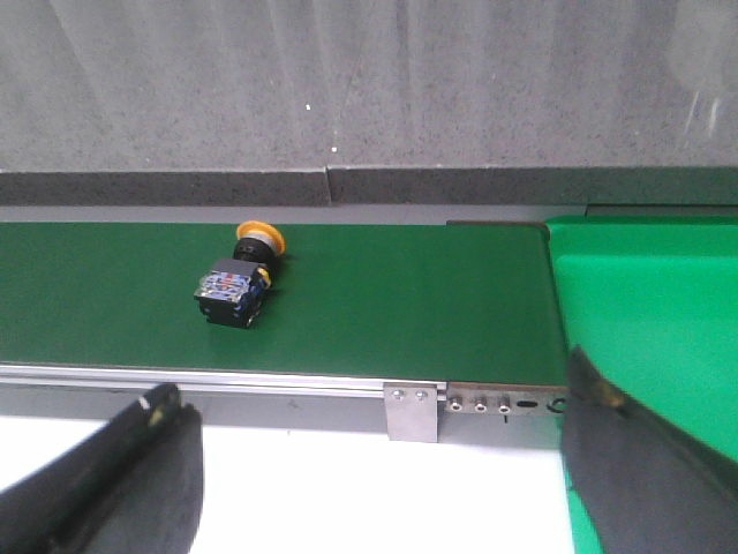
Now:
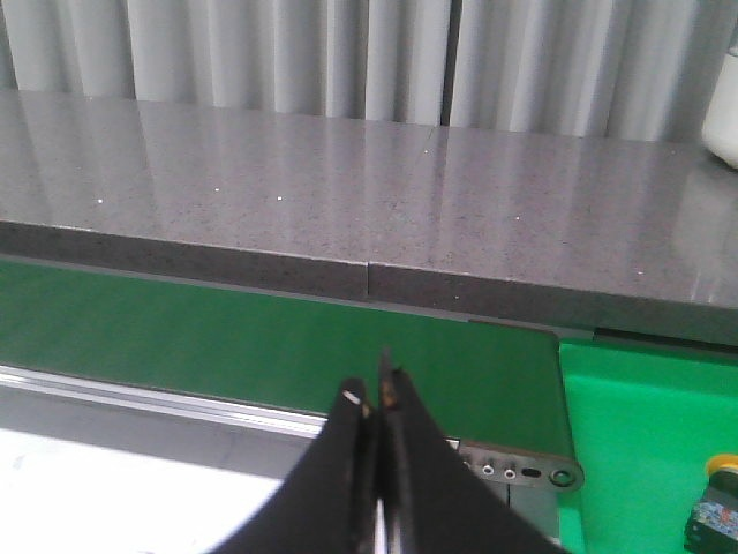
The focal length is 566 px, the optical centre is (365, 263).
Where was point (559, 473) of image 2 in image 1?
[558, 402]
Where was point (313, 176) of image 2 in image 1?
[251, 52]
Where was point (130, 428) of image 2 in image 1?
[98, 393]
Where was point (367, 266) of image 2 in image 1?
[325, 172]
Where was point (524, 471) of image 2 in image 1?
[519, 403]
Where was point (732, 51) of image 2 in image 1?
out of view
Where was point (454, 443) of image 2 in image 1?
[442, 385]
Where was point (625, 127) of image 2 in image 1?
out of view
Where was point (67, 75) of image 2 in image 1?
out of view
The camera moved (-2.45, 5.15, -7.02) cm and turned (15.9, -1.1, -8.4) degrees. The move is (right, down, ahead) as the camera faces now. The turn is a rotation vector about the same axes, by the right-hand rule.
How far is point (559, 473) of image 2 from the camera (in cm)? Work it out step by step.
Same point in image 1: (558, 402)
Lens distortion: small
Without the rotation = (558, 402) rotated by (-15.9, 1.1, 8.4) degrees = (558, 620)
Parallax in y = 620 - 473 = 147 px
Pixels from centre = 620 - 263 = 357 px
Depth = (focal length * move down - pixels from centre * move ahead) / parallax = (566 * 5.15 - 357 * (-7.02)) / 147 = (2914.9 - (-2506.14)) / 147 = 5421.04 / 147 = 36.9 cm
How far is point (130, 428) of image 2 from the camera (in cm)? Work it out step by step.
Same point in image 1: (98, 393)
Lens distortion: small
Without the rotation = (98, 393) rotated by (-15.9, 1.1, 8.4) degrees = (56, 526)
Parallax in y = 526 - 428 = 98 px
Pixels from centre = 526 - 263 = 263 px
Depth = (focal length * move down - pixels from centre * move ahead) / parallax = (566 * 5.15 - 263 * (-7.02)) / 98 = (2914.9 - (-1846.26)) / 98 = 4761.16 / 98 = 48.6 cm
